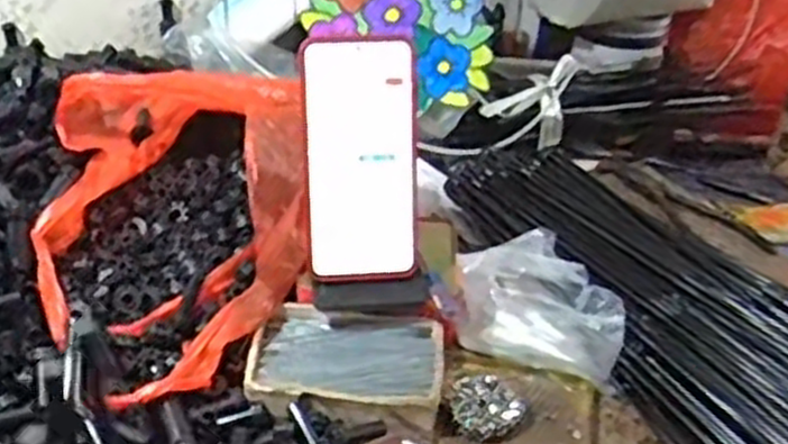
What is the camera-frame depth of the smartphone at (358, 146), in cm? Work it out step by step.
Opposite edges: (356, 38), (368, 281)
Actual size across the line of sight ≈ 16.6 cm
Apparent size = sqrt((368 - 356)^2 + (281 - 38)^2) = 243 px
Focal length ≈ 890 px
Depth = focal length * actual size / apparent size = 890 * 16.6 / 243 = 60.8 cm
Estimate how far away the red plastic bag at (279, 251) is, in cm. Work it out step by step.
Opposite edges: (158, 72), (158, 399)
Actual size across the line of sight ≈ 23.9 cm
Apparent size = 399 - 72 = 327 px
Depth = focal length * actual size / apparent size = 890 * 23.9 / 327 = 65.0 cm
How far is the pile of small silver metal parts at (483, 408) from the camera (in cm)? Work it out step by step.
Opposite edges: (449, 408), (528, 408)
Actual size across the line of sight ≈ 5.3 cm
Apparent size = 528 - 449 = 79 px
Depth = focal length * actual size / apparent size = 890 * 5.3 / 79 = 59.7 cm
